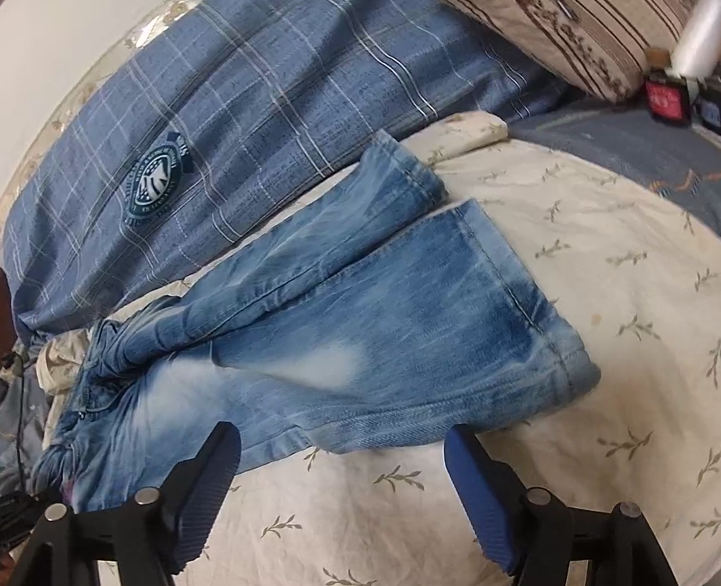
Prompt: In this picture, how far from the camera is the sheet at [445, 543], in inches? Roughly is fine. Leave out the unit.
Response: 4

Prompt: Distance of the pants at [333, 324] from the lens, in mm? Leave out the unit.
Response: 221

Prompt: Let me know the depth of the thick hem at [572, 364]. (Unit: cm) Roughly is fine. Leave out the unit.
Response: 12

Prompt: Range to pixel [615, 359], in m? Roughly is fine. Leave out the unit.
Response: 0.13

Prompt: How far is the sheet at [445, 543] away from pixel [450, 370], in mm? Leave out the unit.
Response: 81

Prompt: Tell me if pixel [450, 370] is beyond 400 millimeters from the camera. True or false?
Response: false

